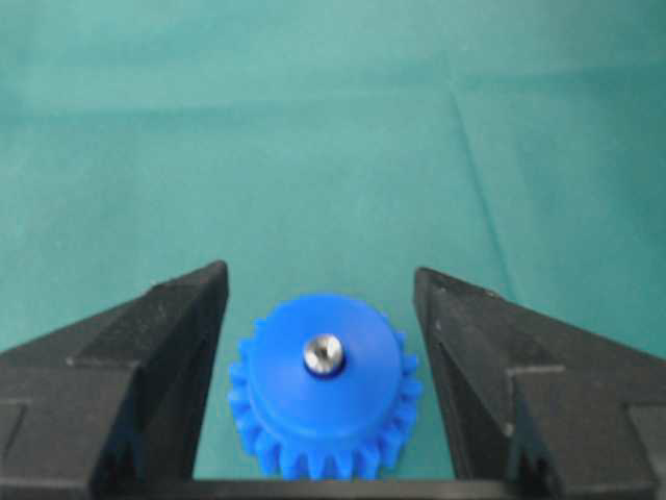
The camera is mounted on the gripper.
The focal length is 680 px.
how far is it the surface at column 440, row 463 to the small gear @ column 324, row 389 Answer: 6.2 cm
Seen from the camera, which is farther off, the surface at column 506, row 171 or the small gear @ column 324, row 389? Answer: the surface at column 506, row 171
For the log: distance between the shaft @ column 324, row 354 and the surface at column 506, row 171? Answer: 14.9 cm
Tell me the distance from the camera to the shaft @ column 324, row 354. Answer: 21.0 cm
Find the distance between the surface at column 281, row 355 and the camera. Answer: 21.4 cm
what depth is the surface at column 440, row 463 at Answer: 24.0 cm
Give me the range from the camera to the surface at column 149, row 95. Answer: 33.4 cm
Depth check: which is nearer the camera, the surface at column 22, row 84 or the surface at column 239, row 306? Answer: the surface at column 239, row 306
